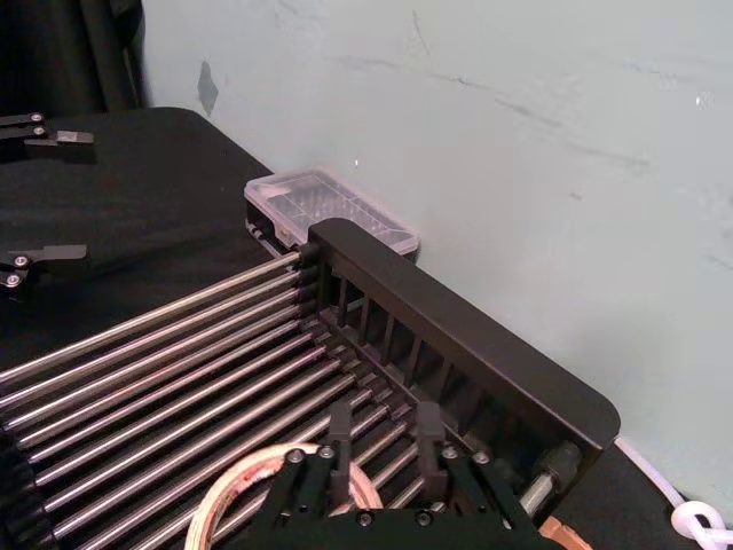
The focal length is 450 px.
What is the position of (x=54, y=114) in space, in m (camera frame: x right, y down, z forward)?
(-0.595, -0.317, 0.844)

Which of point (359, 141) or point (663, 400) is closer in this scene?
point (663, 400)

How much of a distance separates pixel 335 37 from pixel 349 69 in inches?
1.25

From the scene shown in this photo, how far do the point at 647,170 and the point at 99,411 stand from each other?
0.332 metres

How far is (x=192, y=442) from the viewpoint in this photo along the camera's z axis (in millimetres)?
261

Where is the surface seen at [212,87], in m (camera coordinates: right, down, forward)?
(-0.222, -0.275, 0.635)

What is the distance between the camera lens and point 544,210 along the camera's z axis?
295 millimetres

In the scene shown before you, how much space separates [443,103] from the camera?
1.078 feet

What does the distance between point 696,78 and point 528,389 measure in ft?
0.548

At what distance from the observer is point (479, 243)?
1.142 ft

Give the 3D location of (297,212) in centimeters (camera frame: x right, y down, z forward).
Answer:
(-6.5, -6.2, 40.6)

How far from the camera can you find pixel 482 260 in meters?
0.351

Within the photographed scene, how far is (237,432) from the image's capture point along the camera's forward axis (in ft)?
0.907

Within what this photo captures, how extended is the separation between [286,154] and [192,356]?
0.316m

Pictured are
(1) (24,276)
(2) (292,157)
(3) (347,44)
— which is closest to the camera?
(1) (24,276)

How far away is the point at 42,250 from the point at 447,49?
0.904 ft

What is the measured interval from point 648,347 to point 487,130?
6.81 inches

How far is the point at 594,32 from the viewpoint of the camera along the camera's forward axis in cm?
23.6

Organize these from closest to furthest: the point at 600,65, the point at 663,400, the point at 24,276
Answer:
the point at 24,276, the point at 600,65, the point at 663,400

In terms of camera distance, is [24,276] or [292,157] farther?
[292,157]

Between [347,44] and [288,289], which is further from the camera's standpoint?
[347,44]

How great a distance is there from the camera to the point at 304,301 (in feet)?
1.103

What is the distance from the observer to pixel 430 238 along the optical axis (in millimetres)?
389
